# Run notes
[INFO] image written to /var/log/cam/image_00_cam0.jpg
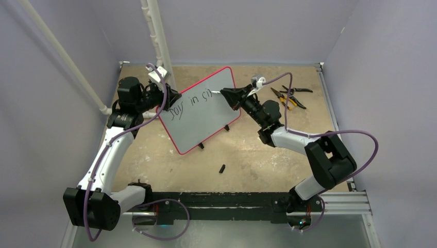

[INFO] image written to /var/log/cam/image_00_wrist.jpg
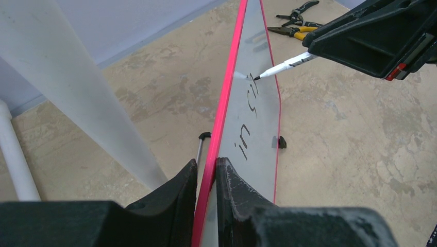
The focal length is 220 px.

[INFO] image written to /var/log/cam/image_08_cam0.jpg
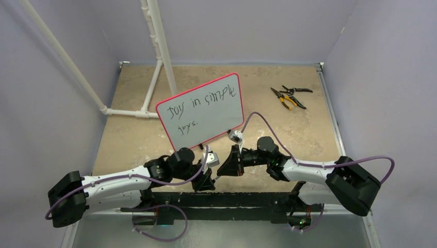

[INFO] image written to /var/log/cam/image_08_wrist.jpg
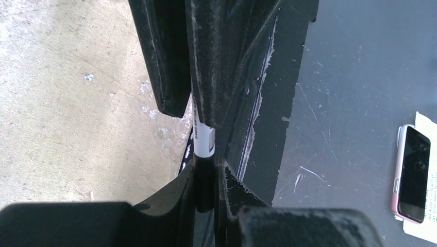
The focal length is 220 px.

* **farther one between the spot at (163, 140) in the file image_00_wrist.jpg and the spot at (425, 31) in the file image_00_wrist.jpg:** the spot at (163, 140) in the file image_00_wrist.jpg
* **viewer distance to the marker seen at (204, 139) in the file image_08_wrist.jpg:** 10.2 cm
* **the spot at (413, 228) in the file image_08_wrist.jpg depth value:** 36.7 cm
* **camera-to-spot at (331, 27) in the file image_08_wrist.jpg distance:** 31.7 cm
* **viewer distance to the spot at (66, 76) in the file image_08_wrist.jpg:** 17.3 cm
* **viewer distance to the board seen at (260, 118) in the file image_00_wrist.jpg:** 27.3 cm
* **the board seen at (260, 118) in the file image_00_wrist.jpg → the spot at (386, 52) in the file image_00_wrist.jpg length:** 14.0 cm
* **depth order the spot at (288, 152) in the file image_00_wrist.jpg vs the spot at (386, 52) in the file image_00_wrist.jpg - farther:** the spot at (288, 152) in the file image_00_wrist.jpg
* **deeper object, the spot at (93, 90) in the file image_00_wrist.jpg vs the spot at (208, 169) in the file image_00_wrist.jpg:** the spot at (208, 169) in the file image_00_wrist.jpg
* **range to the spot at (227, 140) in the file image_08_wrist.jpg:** 23.0 cm
